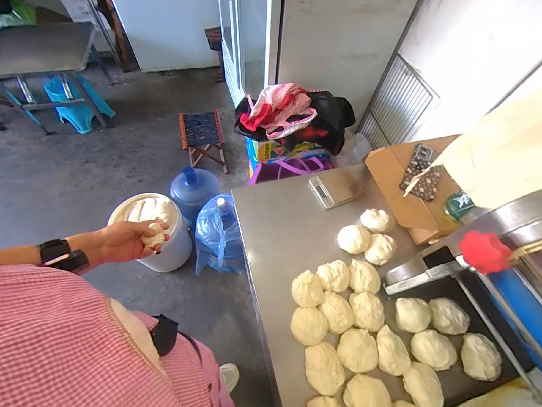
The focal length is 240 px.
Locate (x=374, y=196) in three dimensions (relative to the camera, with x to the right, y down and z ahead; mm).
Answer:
(290, -20, 668)

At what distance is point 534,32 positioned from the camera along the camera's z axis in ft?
1.996

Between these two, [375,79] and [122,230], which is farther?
[375,79]

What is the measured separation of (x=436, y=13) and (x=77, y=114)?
203.9cm

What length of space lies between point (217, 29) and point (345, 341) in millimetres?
2106

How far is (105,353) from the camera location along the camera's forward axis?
22.0 centimetres

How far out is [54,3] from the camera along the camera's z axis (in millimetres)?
1710

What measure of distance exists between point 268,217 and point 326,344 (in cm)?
30.6

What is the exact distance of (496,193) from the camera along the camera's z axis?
0.307 metres

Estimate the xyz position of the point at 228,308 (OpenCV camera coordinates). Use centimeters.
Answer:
(-21.7, 53.8, 122.5)

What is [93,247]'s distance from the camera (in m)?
0.427

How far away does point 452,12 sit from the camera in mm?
806

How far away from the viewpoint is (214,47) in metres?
1.921

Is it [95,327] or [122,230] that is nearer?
[95,327]

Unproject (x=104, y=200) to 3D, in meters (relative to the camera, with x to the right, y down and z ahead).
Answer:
(-1.033, -0.018, 1.483)

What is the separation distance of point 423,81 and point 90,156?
194.1cm

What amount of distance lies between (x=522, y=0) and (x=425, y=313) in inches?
31.99

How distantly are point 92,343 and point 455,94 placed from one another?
45.53 inches

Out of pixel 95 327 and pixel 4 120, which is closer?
pixel 95 327

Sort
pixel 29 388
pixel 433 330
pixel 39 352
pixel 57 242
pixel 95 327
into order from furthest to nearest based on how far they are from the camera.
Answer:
pixel 433 330
pixel 57 242
pixel 95 327
pixel 39 352
pixel 29 388

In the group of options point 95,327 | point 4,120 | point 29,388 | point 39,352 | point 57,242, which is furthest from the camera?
point 4,120

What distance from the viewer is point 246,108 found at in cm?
94.4

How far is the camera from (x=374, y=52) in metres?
1.005
